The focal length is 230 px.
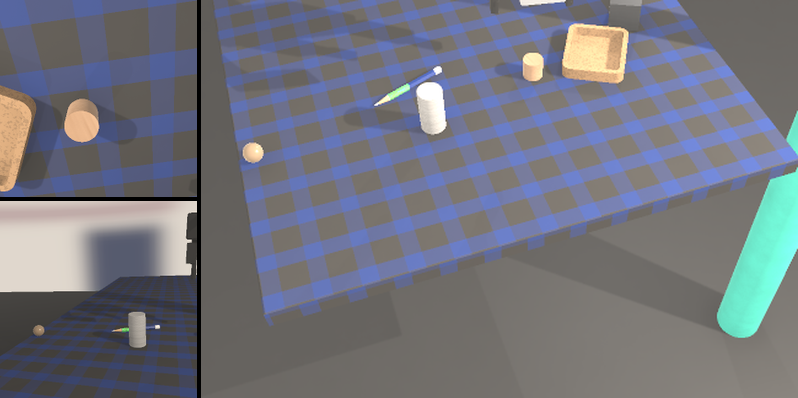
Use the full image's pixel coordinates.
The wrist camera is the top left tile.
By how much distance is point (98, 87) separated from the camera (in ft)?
0.68

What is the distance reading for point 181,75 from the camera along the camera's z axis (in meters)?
0.21

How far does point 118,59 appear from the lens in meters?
0.20

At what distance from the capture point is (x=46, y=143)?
0.737 feet

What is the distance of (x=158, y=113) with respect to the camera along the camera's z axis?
218mm

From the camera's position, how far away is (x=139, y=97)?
21.2 centimetres

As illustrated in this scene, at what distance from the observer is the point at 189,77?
0.21 metres

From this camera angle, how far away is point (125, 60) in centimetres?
20.1
